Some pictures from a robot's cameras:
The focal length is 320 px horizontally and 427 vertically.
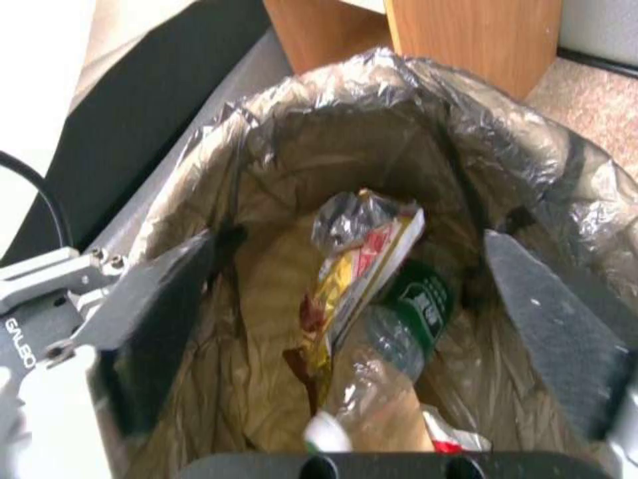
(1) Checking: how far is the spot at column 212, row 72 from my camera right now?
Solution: Around 522 mm.
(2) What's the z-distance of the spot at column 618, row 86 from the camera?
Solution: Around 438 mm.
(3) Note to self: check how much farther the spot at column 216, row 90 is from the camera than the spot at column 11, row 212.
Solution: Around 150 mm.
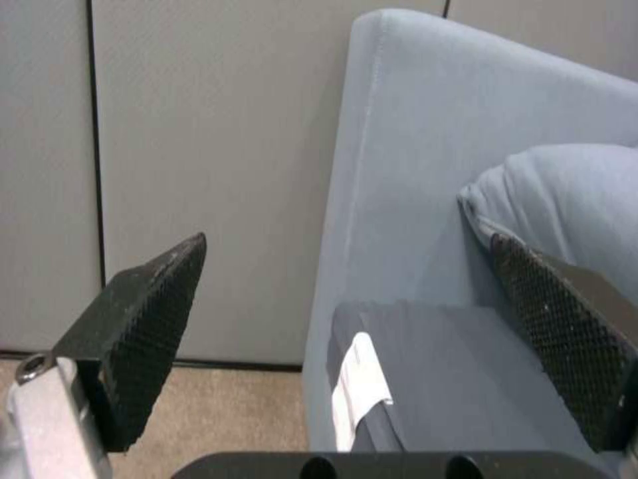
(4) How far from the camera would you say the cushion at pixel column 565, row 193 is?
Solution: Around 294 mm.
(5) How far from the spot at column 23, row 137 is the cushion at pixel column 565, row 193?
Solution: Around 661 mm.
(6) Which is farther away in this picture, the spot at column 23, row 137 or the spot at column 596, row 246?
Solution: The spot at column 23, row 137.
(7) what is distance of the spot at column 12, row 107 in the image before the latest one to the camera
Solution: Around 338 mm.
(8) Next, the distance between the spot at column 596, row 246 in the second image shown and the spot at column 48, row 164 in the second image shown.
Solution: Around 654 mm.
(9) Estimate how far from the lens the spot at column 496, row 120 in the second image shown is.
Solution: Around 360 mm.
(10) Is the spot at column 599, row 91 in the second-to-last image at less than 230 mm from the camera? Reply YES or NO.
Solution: NO.
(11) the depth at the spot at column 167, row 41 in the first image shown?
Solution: Around 452 mm.
